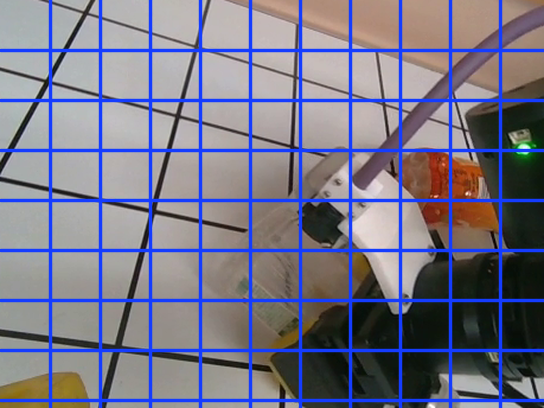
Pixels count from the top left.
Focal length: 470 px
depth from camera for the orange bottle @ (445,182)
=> Around 361 mm.
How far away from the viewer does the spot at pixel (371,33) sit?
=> Around 581 mm.
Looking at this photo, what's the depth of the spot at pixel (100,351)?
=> It's 268 mm away.
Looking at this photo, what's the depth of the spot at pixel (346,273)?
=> Roughly 349 mm from the viewpoint.
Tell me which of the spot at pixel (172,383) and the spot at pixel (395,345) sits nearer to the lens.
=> I'd say the spot at pixel (395,345).
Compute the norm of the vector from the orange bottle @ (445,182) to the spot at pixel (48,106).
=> approx 307 mm
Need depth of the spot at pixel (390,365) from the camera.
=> Somewhere near 207 mm.
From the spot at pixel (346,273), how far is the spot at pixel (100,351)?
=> My estimate is 176 mm.
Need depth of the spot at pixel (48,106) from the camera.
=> Around 366 mm.
